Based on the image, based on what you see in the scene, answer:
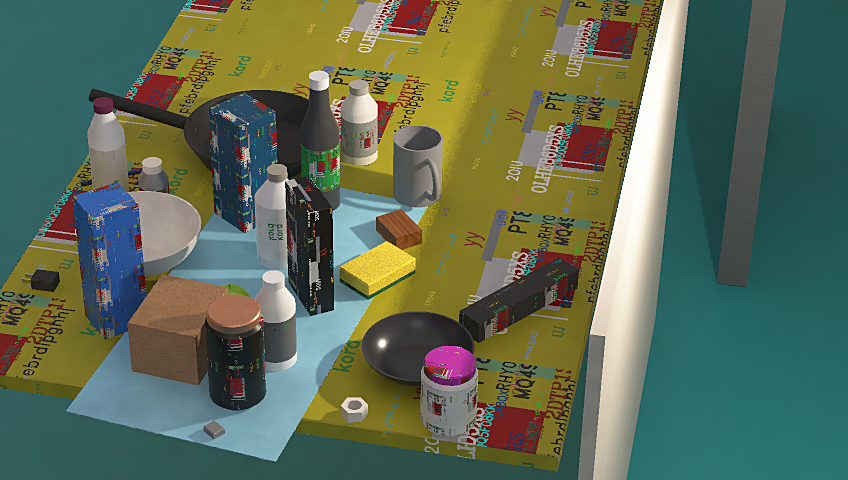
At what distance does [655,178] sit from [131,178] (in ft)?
2.849

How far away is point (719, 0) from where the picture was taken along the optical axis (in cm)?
525.5

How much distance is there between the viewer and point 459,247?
2.948 m

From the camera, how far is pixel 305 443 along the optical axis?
12.299 ft

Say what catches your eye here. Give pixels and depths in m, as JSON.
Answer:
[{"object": "box", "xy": [310, 245], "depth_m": 2.727}, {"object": "charger", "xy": [43, 280], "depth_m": 2.832}]

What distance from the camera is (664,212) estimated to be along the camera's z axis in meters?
3.823

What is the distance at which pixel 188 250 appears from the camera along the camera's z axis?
111.93 inches

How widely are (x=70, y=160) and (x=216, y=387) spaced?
206.5cm

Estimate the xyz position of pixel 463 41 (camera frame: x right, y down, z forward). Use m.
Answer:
(0.071, -0.357, 3.469)

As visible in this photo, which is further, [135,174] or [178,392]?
[135,174]

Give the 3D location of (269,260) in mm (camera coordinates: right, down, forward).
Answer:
(-231, 31, 2885)

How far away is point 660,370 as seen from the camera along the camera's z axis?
12.952 ft

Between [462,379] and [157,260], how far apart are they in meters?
0.537

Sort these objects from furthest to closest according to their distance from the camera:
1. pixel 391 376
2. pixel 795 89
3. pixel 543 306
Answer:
pixel 795 89
pixel 543 306
pixel 391 376

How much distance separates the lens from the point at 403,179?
301.0 centimetres

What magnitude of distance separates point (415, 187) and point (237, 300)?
514mm

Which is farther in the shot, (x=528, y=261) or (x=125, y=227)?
(x=528, y=261)

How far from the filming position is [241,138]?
9.414 ft
